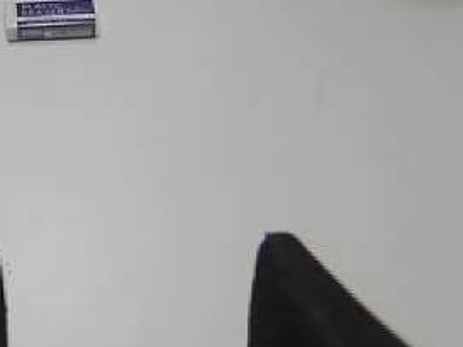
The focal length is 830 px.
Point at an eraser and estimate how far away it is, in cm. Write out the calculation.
Pixel: (63, 19)
Opposite edges: (5, 22), (98, 18)
Size in pixels = sqrt((98 - 5)^2 + (22 - 18)^2) = 93 px
True size: about 4.9 cm
Distance = focal length * true size / size in pixels = 830 * 4.9 / 93 = 43.7 cm
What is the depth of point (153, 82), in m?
0.43
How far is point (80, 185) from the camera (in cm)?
38.9
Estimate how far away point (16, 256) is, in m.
0.36
